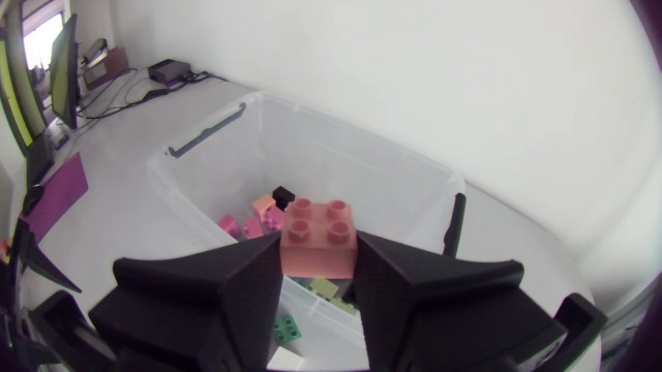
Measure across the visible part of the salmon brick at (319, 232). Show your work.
Real size ≈ 3.3 cm
Edges: (317, 277), (321, 202)
Apparent size = √((321 - 317)² + (277 - 202)²) = 75 px
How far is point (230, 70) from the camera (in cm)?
70.6
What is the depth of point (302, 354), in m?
0.225
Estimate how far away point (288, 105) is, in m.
0.283
